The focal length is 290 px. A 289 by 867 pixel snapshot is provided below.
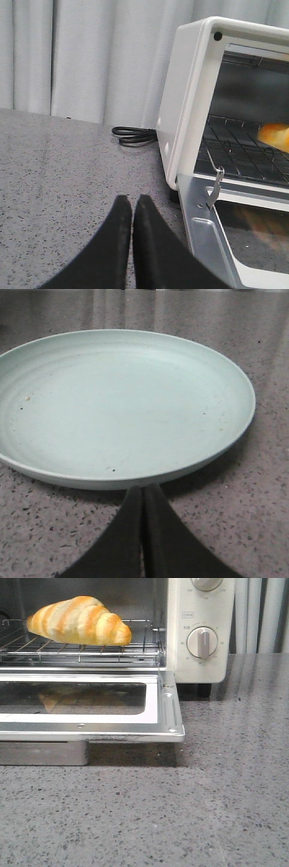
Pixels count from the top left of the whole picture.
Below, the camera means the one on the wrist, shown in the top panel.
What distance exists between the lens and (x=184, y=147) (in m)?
0.31

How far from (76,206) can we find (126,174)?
10.3 cm

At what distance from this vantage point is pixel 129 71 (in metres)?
0.57

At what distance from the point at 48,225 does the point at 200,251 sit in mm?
138

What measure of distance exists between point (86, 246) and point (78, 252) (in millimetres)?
188

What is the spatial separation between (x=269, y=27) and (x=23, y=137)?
0.37m

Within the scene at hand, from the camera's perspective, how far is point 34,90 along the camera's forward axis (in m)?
0.56

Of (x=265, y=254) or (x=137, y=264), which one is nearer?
(x=137, y=264)

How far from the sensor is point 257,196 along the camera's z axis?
0.31 metres

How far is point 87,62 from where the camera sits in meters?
0.55

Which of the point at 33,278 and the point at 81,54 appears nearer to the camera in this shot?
the point at 33,278

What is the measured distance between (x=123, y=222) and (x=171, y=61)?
0.40 meters

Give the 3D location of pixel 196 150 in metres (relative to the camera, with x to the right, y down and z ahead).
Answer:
(0.054, 0.006, 0.308)

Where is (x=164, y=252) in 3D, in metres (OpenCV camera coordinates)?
(0.005, 0.026, 0.072)

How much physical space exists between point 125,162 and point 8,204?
0.593 ft

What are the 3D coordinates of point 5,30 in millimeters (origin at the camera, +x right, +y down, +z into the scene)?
(-251, -205, 519)

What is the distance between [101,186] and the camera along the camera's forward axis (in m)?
0.35

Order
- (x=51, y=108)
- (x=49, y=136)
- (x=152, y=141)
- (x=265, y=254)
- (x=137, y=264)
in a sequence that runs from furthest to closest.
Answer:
(x=51, y=108)
(x=152, y=141)
(x=49, y=136)
(x=265, y=254)
(x=137, y=264)

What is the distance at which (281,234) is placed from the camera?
31.9 centimetres

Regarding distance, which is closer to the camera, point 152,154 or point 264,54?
point 264,54

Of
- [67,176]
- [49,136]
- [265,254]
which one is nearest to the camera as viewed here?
[265,254]

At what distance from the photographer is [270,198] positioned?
309 mm

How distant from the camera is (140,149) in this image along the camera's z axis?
1.604 feet
